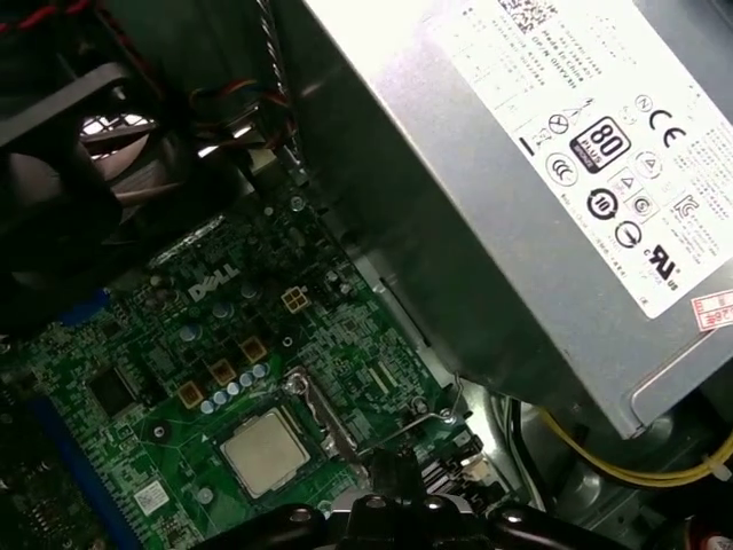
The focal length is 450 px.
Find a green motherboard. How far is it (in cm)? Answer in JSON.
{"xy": [184, 390], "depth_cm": 21.6}
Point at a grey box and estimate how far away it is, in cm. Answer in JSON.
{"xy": [456, 218], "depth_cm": 9.6}
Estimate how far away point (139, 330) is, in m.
0.224
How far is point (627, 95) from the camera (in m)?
0.098
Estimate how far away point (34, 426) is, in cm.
20.2
